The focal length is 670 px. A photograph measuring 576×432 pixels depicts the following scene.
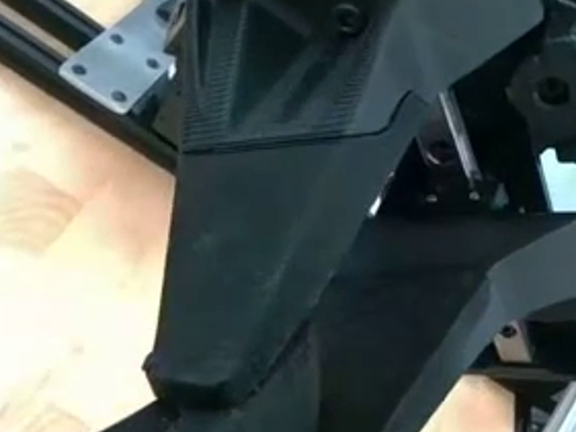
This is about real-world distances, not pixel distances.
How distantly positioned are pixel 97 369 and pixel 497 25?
13.45 inches

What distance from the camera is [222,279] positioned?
85 mm

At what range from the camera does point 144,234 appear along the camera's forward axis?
46.3 cm

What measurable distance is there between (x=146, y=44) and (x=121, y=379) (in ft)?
0.881

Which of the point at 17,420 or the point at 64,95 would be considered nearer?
the point at 17,420

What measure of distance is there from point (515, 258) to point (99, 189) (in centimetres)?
38.3

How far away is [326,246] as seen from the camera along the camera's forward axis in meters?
0.084

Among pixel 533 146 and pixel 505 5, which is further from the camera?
pixel 533 146

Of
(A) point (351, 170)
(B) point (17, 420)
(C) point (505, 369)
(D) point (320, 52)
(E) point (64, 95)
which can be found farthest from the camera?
(E) point (64, 95)

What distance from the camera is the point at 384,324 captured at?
11.6 cm

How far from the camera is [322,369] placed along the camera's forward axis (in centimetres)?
11.3

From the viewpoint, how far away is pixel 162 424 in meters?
0.072

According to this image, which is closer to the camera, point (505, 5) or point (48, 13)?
point (505, 5)

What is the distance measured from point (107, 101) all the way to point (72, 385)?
200 mm

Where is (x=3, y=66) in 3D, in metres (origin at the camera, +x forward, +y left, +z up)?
(0.487, 0.186, 0.100)

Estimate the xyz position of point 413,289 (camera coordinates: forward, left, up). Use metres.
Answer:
(0.122, -0.023, -0.014)

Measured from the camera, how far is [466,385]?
1.755 feet

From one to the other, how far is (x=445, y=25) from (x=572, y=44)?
0.128 feet

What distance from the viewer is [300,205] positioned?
84mm

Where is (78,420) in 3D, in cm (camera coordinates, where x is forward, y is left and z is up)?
(36.8, 10.5, -10.6)

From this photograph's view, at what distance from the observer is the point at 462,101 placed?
133 millimetres

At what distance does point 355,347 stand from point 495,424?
18.22 inches

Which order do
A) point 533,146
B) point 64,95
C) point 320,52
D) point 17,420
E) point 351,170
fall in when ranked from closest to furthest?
1. point 351,170
2. point 320,52
3. point 533,146
4. point 17,420
5. point 64,95
